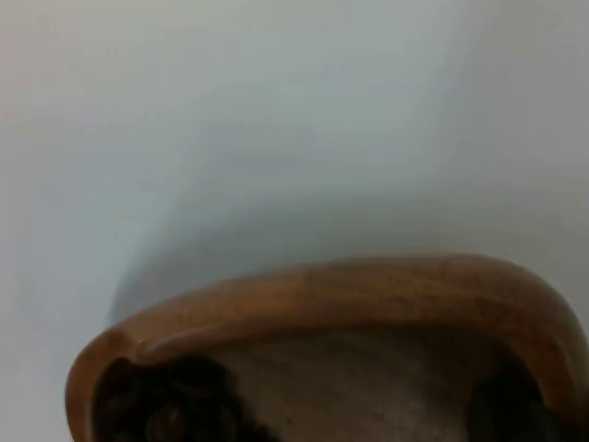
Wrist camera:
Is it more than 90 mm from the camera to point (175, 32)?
yes

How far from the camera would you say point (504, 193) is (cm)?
14.4 cm

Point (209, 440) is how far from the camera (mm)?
130 mm

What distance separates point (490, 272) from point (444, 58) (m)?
0.058 m

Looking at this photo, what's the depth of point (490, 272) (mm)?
108 mm

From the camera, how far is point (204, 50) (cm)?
15.2 cm

